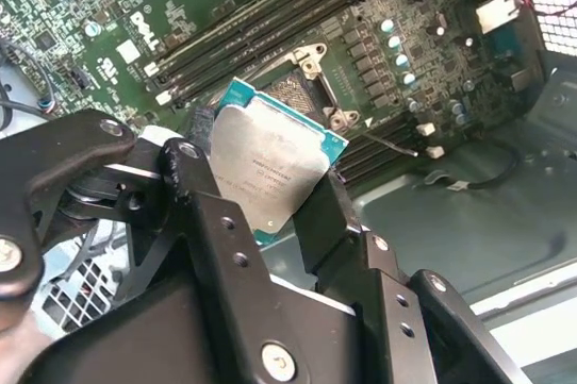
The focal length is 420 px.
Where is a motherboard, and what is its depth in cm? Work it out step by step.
Location: (377, 31)
Edge pixels: (37, 56), (517, 56)
Span in the image = 517 - 37 = 480 px
Actual span: about 34.0 cm
Distance = focal length * actual span / span in the image = 420 * 34.0 / 480 = 29.8 cm
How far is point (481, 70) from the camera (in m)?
0.303
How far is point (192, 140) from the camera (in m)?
0.128
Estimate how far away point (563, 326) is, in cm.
20.6
